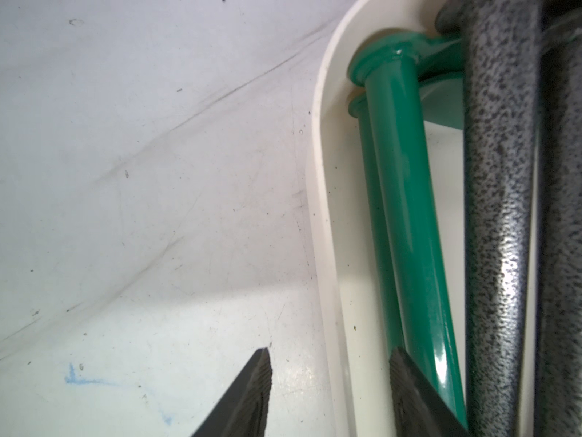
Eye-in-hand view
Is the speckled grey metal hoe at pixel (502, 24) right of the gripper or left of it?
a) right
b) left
a
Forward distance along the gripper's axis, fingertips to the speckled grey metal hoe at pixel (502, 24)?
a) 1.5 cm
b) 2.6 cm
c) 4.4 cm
b
